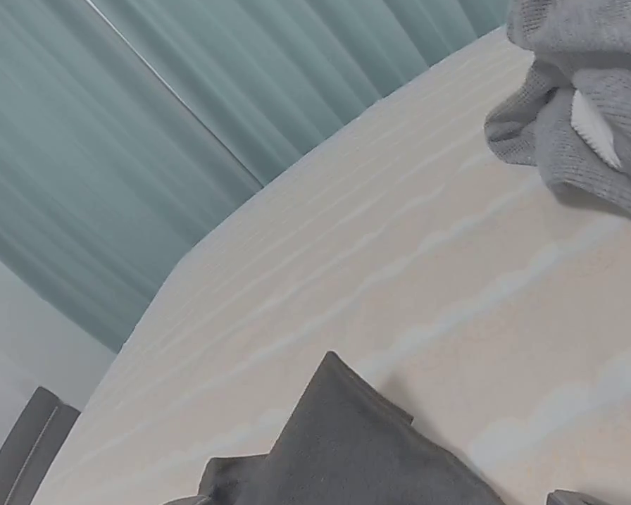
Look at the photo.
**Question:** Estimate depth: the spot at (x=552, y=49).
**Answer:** 17.1 cm

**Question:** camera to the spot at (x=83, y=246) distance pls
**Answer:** 195.5 cm

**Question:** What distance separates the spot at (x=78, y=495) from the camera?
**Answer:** 41.4 cm

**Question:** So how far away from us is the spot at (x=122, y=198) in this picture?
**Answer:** 175.1 cm

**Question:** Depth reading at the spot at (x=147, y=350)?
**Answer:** 70.1 cm

